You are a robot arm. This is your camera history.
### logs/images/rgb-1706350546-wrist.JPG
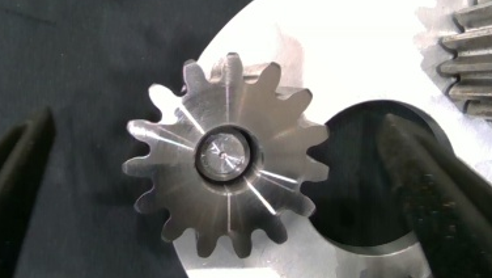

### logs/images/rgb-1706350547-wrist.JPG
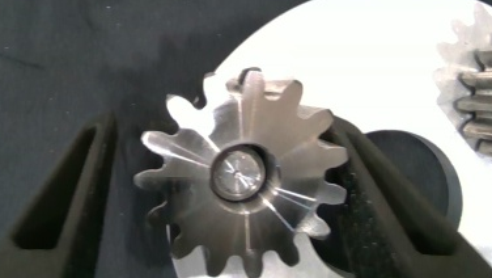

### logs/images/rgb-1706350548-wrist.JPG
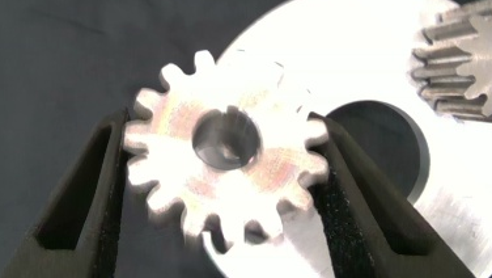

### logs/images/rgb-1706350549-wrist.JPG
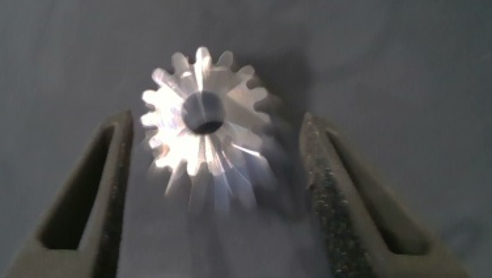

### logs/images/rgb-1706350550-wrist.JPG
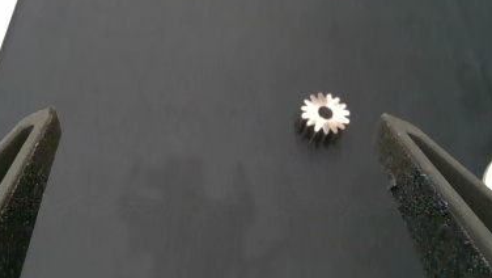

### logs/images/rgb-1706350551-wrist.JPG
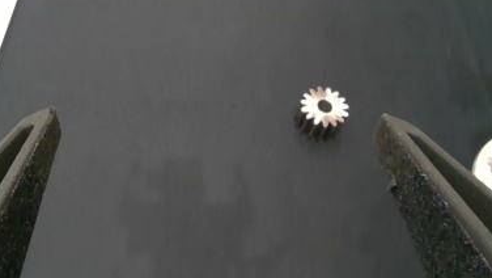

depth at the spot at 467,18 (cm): 61
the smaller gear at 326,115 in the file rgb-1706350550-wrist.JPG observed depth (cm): 47
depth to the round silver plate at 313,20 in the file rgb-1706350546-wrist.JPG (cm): 13
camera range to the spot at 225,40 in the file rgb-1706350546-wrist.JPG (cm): 13
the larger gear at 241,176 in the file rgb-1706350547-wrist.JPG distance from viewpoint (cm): 10
